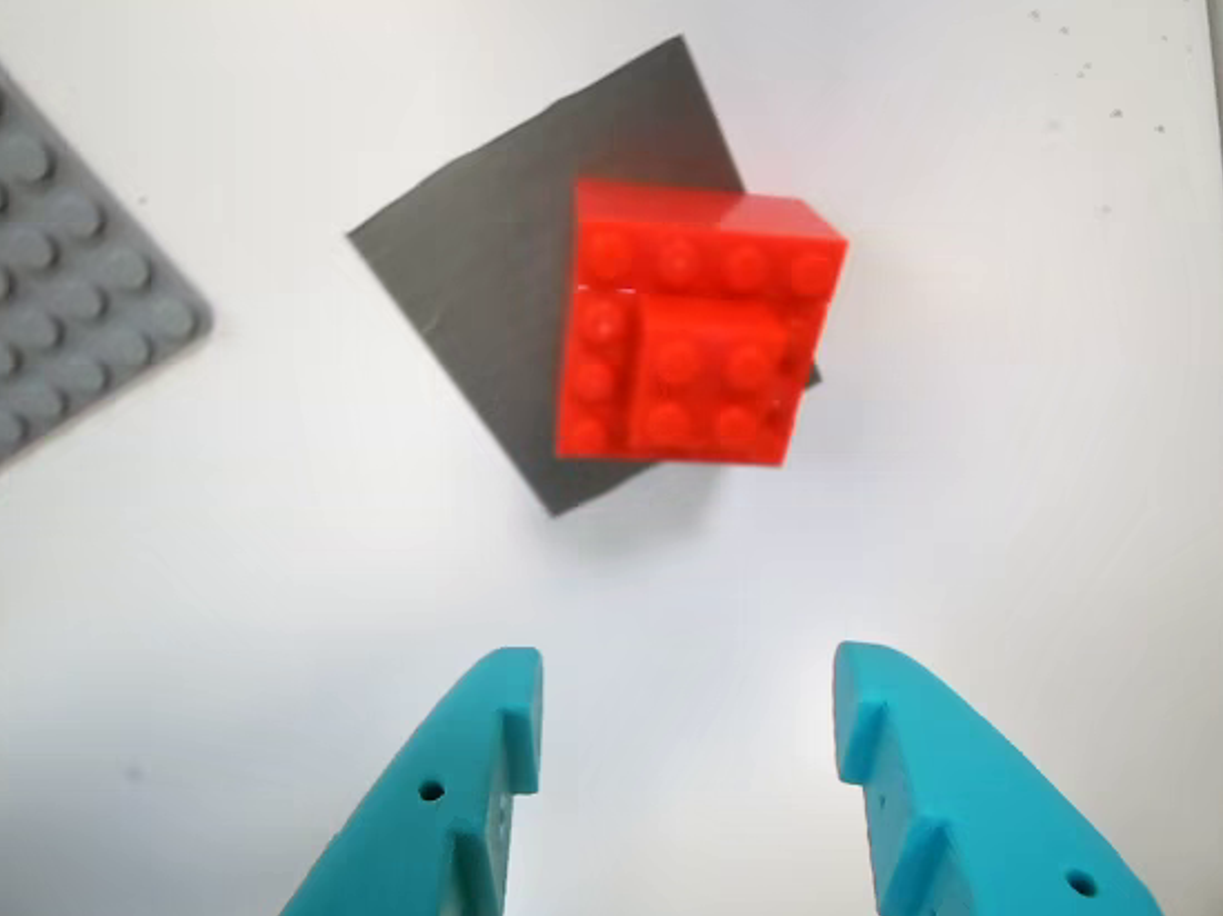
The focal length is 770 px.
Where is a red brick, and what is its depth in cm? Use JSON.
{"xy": [697, 321], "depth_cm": 8.1}
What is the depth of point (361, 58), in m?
0.09
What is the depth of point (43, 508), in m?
0.12
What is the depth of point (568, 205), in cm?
9.7
